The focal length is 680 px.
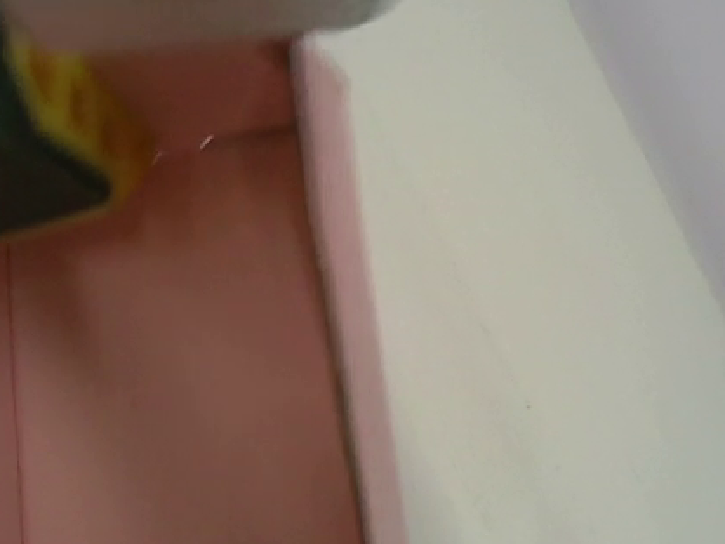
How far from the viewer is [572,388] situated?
13.74 inches

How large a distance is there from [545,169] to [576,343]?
0.108m

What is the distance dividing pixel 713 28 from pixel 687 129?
0.069 metres

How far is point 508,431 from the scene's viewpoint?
12.02 inches

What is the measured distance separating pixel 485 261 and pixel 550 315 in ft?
0.170

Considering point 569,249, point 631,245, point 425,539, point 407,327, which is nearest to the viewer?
point 425,539

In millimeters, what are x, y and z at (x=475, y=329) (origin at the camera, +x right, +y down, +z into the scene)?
(53, 27, 316)

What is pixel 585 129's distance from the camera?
45.7 centimetres

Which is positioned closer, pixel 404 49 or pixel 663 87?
pixel 404 49

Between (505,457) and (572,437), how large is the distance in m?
0.057

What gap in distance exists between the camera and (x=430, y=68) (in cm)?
36.4

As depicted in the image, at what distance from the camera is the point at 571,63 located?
47.6 cm

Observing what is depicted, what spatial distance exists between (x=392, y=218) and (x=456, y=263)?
41 millimetres

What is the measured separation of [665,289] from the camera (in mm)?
456

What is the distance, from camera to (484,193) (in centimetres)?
35.7

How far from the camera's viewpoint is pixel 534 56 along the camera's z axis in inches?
17.52

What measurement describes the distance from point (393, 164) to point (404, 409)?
0.116 meters

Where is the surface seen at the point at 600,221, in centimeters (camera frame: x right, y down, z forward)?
(15.2, -3.2, 42.9)

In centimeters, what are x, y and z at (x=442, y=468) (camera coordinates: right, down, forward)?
(3.3, 8.0, 27.2)

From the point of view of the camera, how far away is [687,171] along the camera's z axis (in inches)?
19.96

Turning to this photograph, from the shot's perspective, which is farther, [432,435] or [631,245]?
[631,245]

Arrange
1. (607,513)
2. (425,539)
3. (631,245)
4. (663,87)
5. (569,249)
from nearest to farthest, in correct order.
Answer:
1. (425,539)
2. (607,513)
3. (569,249)
4. (631,245)
5. (663,87)

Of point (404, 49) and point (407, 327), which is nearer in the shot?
point (407, 327)
